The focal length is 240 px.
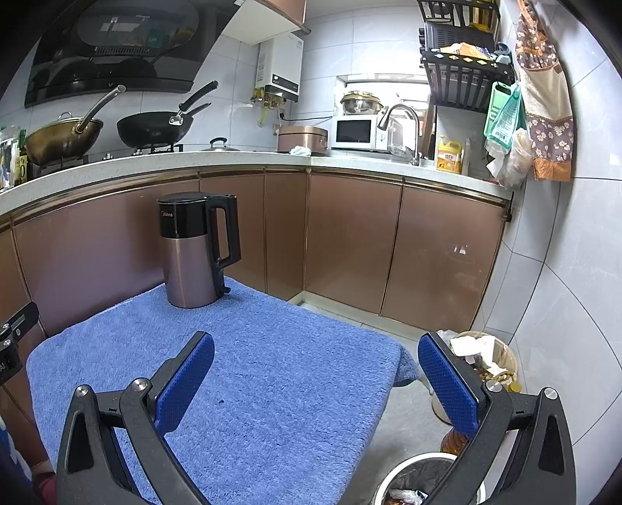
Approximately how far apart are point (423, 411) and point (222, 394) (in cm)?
76.7

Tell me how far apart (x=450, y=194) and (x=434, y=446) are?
3.040 feet

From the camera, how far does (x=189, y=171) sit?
22.27 inches

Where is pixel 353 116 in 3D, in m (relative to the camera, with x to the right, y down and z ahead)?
(0.249, -0.978, 1.353)

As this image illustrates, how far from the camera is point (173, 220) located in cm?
41.0

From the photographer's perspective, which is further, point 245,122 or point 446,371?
point 245,122

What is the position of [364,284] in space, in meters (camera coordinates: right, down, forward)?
(0.229, 0.093, 1.122)

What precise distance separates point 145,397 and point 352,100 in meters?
1.726

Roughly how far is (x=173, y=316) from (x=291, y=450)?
366mm

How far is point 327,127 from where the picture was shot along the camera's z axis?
4.855 ft

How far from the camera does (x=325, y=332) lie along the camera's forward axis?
44.3 centimetres

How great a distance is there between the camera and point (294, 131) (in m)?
1.301

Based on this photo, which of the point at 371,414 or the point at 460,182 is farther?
the point at 460,182

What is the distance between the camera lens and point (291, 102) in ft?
4.978

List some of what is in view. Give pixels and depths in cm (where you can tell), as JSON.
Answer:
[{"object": "woven basket", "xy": [502, 354], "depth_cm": 62.1}, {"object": "white-rimmed bin", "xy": [393, 480]}]

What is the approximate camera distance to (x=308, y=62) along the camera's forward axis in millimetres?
1347

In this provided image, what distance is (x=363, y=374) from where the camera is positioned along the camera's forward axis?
345mm

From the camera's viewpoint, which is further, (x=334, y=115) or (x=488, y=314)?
(x=334, y=115)
